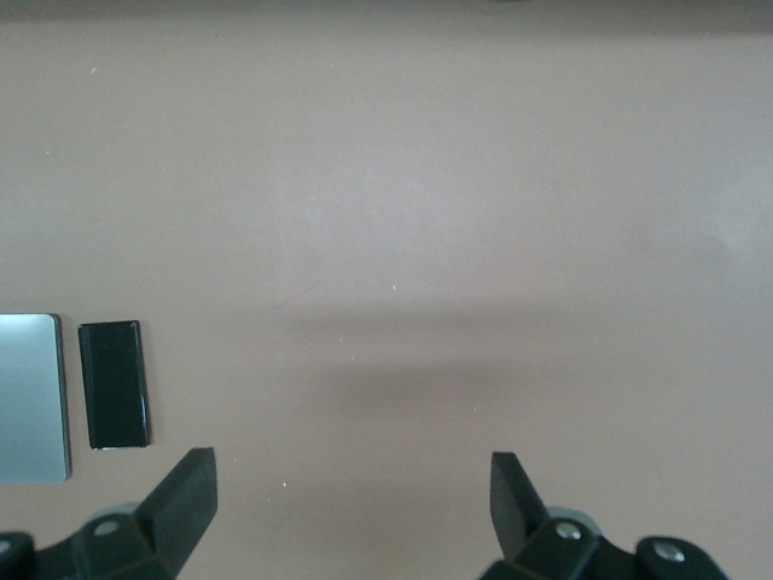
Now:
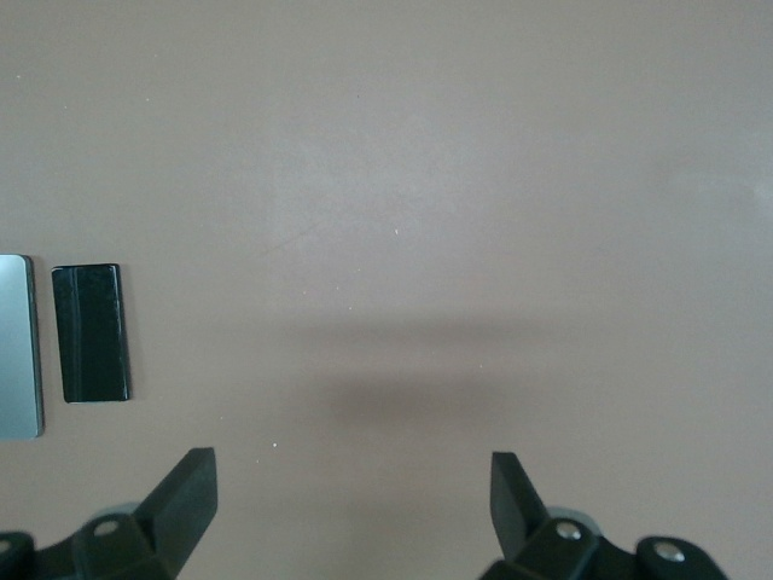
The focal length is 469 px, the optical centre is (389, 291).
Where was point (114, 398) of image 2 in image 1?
[135, 443]
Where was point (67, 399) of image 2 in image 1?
[92, 445]
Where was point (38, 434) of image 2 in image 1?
[66, 478]
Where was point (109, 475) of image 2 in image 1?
hidden
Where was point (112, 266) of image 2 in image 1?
[133, 322]
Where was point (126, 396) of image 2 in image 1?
[146, 441]
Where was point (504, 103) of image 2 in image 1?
[492, 167]
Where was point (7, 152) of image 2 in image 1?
[38, 221]
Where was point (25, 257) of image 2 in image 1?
[54, 316]
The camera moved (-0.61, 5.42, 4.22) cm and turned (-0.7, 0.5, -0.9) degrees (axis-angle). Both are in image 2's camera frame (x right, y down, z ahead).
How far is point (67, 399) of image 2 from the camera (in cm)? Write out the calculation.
Same point in image 1: (92, 445)
Lens distortion: small
With the camera's turn undone = (92, 445) rotated by (0.7, -0.5, 0.9) degrees = (85, 435)
Shift in y = 435 − 399 = 36 px
Pixels from centre = 435 − 291 = 144 px
Depth = (focal length × move down − pixels from centre × move ahead) ÷ shift = (469 × 5.42 − 144 × 4.22) ÷ 36 = (2541.98 − 607.68) ÷ 36 = 1934.3 ÷ 36 = 53.7 cm
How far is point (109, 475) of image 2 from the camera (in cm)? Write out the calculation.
Same point in image 1: hidden, so can't triangulate
Estimated depth ≈ 54.8 cm
